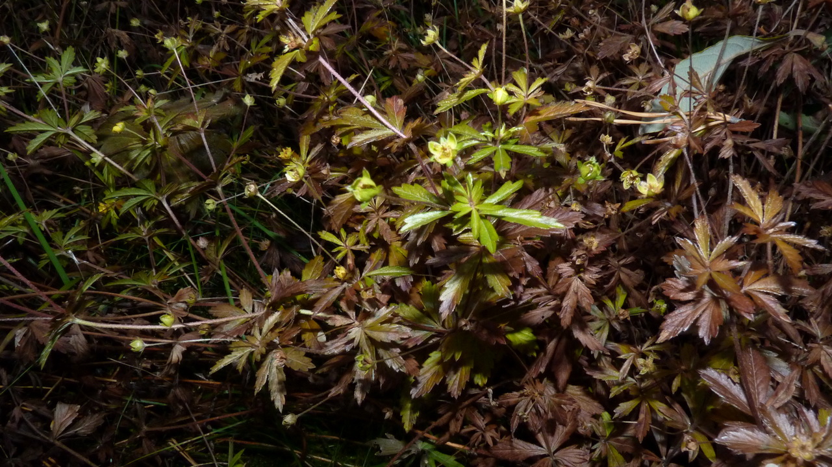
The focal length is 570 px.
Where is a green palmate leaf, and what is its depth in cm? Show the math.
Position in the image: (520, 216)
Opposite edges: (477, 206), (564, 226)
Apparent size = sqrt((564 - 477)**2 + (226 - 206)**2) = 89 px
Physical size ~ 2.2 cm
Depth = focal length * physical size / apparent size = 570 * 2.2 / 89 = 14.1 cm
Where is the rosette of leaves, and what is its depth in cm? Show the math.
Position in the image: (471, 209)
Opposite edges: (393, 189), (564, 226)
Apparent size = sqrt((564 - 393)**2 + (226 - 189)**2) = 175 px
Physical size ~ 4.5 cm
Depth = focal length * physical size / apparent size = 570 * 4.5 / 175 = 14.7 cm
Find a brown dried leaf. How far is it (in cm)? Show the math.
Position in the image: (754, 377)
Opposite edges: (749, 347), (756, 412)
Apparent size = sqrt((756 - 749)**2 + (412 - 347)**2) = 65 px
Physical size ~ 1.8 cm
Depth = focal length * physical size / apparent size = 570 * 1.8 / 65 = 15.8 cm
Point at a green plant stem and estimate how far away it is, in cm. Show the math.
Position in the image: (162, 327)
Opposite edges: (71, 322), (265, 312)
Apparent size = sqrt((265 - 71)**2 + (322 - 312)**2) = 194 px
Physical size ~ 6.3 cm
Depth = focal length * physical size / apparent size = 570 * 6.3 / 194 = 18.5 cm
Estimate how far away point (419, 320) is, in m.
0.191
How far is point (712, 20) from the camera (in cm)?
21.6
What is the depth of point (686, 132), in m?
0.172
